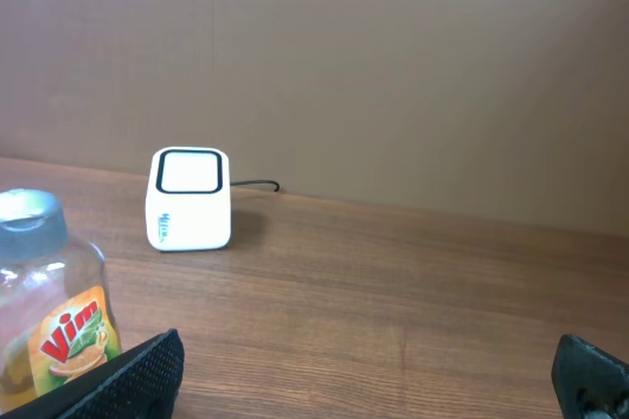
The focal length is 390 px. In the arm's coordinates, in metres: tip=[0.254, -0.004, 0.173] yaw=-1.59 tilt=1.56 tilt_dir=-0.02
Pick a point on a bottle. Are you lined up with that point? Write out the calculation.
Bottle: at (55, 324)
Going straight down, the gripper lands: below the picture
Gap right in the picture ≈ -0.153 m
Gap up in the picture ≈ 0.082 m
Picture right, in the arm's axes = (cos(yaw), sin(yaw)) = (cos(-1.59), sin(-1.59)) = (-0.019, -1.000)
Picture up, in the arm's axes = (-sin(yaw), cos(yaw)) = (1.000, -0.019)
Move = gap right × picture right + gap up × picture up = -0.153 × (-0.019, -1.000) + 0.082 × (1.000, -0.019) = (0.085, 0.151) m
New position = tip + move = (0.254, -0.004) + (0.085, 0.151) = (0.339, 0.147) m
Distance to move = √(0.085² + 0.151²) = 0.173 m
Lined up (within 0.02 m)? 0.173 ≥ 0.02, so no
